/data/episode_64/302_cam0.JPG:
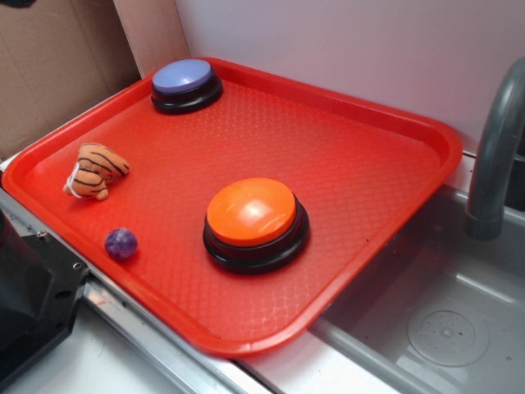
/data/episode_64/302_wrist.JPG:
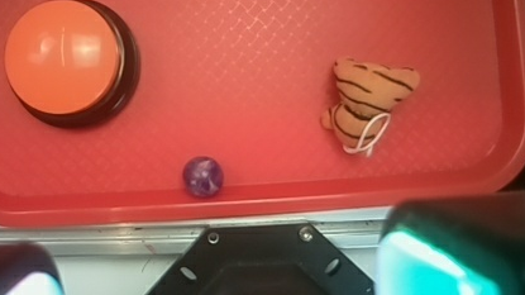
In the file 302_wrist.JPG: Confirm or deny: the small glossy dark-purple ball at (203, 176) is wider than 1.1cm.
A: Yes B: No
A
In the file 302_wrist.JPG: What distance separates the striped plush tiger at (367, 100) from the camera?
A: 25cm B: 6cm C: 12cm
A
